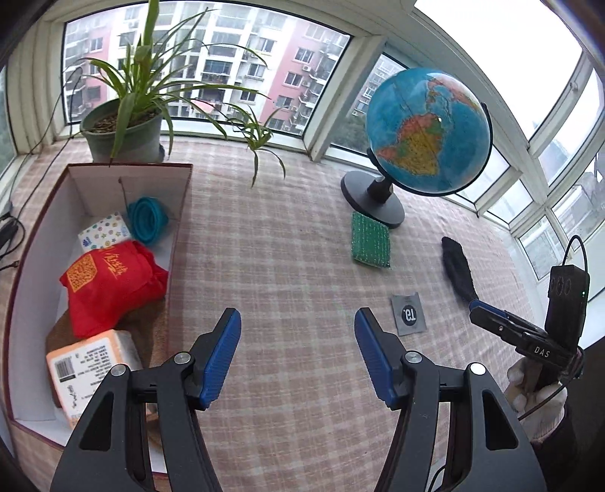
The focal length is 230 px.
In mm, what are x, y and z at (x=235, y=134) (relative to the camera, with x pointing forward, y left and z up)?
(457, 140, 260)

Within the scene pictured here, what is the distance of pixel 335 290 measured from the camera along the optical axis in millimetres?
346

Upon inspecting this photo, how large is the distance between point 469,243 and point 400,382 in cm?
81.9

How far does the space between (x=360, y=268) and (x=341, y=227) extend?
0.089 m

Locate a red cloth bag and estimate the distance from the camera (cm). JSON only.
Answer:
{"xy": [110, 284], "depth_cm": 16.4}

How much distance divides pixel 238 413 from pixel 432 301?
0.408m

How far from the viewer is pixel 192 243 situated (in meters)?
0.301

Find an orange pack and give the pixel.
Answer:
(87, 371)

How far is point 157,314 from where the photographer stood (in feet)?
0.648

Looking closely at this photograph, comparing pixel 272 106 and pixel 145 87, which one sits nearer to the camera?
pixel 145 87

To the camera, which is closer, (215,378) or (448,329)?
(215,378)

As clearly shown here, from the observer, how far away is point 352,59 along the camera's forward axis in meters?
0.332

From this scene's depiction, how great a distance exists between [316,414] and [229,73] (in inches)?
23.41

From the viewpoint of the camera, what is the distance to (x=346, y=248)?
1.326 feet

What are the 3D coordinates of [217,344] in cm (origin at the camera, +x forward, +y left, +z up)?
(8.4, 3.2, -3.7)

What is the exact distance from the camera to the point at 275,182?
0.435m

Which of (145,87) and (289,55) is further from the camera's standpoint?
(289,55)

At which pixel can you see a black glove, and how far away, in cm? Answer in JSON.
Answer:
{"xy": [458, 269], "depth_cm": 49.4}

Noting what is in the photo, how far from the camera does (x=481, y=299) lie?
0.504 m

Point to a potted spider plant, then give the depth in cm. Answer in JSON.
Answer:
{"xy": [125, 129], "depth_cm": 16.6}

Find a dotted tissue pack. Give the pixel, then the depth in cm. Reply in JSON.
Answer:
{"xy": [104, 235], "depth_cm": 22.1}

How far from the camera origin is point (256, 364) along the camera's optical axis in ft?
0.812

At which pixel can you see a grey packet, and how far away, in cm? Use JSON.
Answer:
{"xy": [408, 314], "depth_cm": 36.7}
